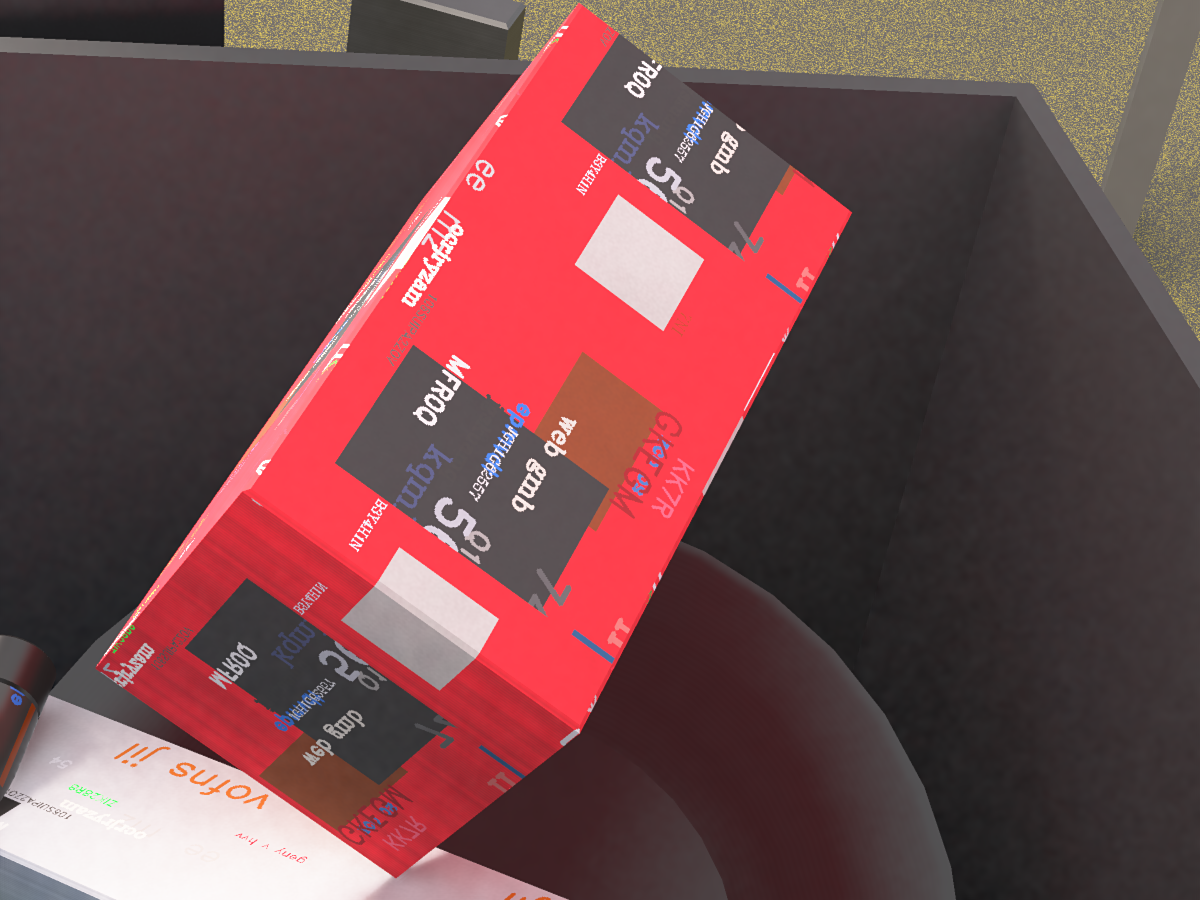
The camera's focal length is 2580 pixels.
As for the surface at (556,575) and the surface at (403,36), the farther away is the surface at (403,36).
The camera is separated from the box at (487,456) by 0.42 m.
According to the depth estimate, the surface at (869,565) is 0.66 m from the camera.
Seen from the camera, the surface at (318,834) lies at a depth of 0.47 m.
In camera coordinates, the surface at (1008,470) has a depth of 0.59 m.
